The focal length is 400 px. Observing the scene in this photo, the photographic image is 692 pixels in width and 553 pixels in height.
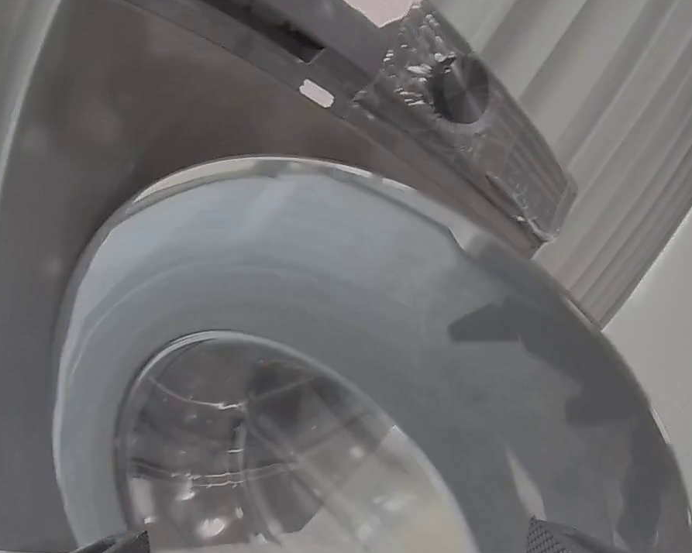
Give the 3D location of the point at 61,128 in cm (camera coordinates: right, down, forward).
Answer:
(-18.3, -10.3, 22.3)

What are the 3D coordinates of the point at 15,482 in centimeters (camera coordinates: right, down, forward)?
(-38.2, 22.5, 33.6)

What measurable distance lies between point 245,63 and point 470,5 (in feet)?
2.426

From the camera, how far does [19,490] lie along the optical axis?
0.345 metres

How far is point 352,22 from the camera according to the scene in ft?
0.884

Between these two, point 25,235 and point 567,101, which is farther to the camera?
point 567,101

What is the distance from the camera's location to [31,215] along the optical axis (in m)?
0.239

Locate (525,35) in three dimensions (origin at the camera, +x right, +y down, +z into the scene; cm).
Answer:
(43.1, -59.3, 87.2)

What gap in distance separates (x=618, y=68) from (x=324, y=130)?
1.252m

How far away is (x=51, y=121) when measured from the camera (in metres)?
0.218

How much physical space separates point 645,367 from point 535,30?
214.8cm

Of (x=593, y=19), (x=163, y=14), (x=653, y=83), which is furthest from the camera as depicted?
(x=653, y=83)

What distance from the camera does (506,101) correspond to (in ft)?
1.263

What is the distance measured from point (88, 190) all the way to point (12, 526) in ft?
1.572

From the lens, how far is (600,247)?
1.613 metres

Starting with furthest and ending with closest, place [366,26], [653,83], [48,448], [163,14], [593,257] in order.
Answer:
[593,257]
[653,83]
[48,448]
[366,26]
[163,14]

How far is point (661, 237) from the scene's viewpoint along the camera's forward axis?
1.984 metres

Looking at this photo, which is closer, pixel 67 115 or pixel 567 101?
pixel 67 115

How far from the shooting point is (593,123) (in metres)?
1.138

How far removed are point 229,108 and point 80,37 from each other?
109 millimetres

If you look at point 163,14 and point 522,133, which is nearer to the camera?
point 163,14

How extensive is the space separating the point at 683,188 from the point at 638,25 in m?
1.248

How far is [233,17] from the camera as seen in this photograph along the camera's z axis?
0.238 meters
